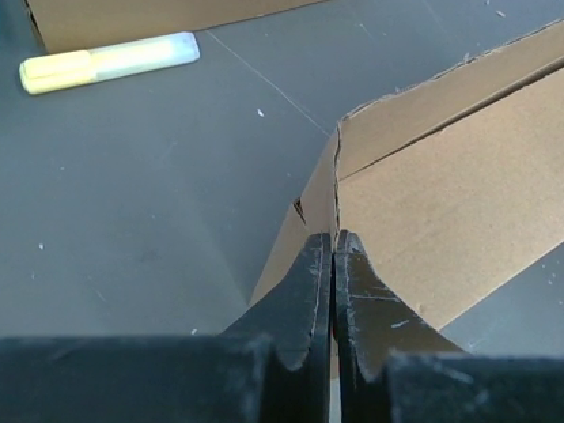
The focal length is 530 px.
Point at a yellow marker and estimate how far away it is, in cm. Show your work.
Location: (84, 67)
Edges: (20, 79), (196, 43)
Size in pixels = √((196 − 20)² + (79 − 43)²) = 180 px
Physical size ≈ 11.8 cm
Depth = focal length × physical size / size in pixels = 530 × 11.8 / 180 = 34.7 cm
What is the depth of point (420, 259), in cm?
18.4
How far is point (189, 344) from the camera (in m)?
0.04
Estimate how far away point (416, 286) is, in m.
0.18
